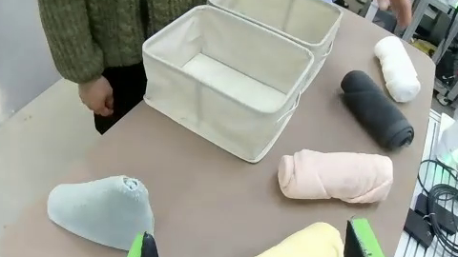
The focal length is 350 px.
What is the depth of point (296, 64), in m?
0.699
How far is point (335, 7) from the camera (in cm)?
77.9
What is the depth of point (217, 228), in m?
0.567
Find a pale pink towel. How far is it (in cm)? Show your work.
Location: (351, 177)
Edge pixels: (334, 197), (337, 152)
Apparent size = √((337 − 334)² + (197 − 152)²) = 45 px
Actual size ≈ 8.0 cm
Depth = focal length × actual size ÷ apparent size = 350 × 8.0 ÷ 45 = 62.2 cm
